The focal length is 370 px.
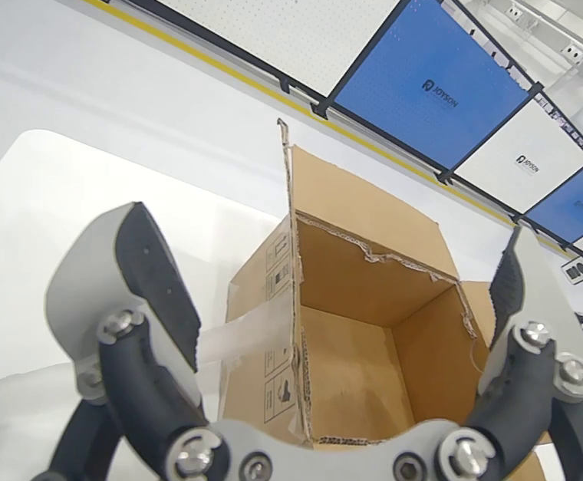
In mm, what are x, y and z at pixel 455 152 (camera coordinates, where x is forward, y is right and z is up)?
(2932, 1386, 747)

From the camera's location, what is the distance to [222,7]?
6.603 ft

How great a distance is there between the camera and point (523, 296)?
0.089 meters

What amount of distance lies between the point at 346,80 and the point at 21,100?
1.832 meters

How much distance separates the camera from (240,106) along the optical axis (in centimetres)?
204.3

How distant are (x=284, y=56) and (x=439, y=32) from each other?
1.001 m

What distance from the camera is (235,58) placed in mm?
2309

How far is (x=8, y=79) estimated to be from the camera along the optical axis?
129.2 centimetres

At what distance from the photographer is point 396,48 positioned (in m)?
2.229

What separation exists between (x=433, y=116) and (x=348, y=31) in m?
0.969

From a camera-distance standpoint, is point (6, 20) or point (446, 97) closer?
point (6, 20)

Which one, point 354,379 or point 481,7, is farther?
point 481,7

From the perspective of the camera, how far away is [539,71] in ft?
16.540

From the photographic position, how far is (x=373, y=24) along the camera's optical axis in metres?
2.096

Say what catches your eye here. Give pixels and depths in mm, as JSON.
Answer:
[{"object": "box", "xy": [362, 313], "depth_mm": 583}]

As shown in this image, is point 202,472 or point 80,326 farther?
point 80,326

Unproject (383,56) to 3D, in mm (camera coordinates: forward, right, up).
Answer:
(2271, 603, 1214)

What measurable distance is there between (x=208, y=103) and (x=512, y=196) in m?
2.966
